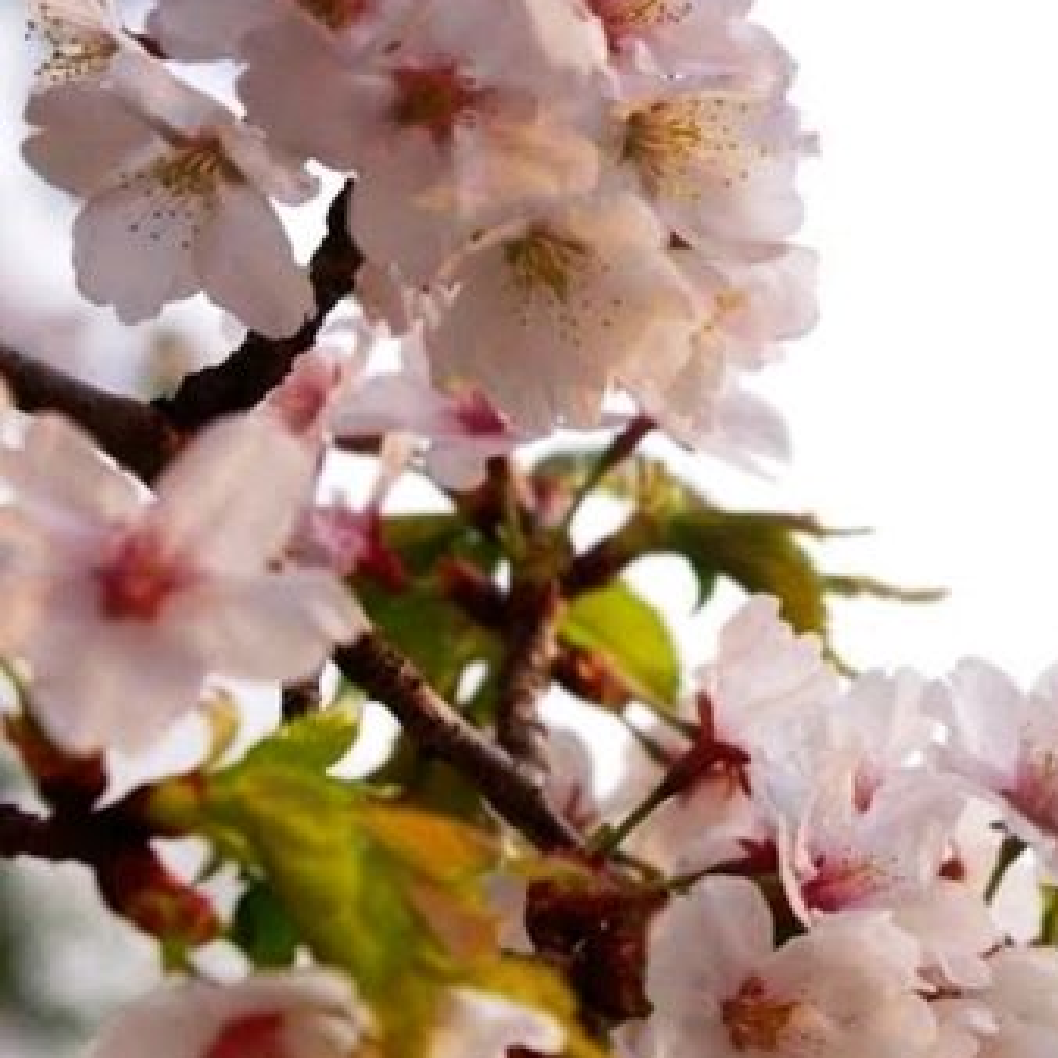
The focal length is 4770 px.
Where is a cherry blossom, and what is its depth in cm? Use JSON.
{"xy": [433, 114], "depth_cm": 48.9}
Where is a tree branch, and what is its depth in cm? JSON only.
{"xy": [455, 740], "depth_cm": 53.1}
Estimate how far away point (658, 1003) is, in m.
0.483
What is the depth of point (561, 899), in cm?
50.2
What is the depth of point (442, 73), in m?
0.488
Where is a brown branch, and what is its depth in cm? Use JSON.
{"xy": [270, 349], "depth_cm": 52.4}
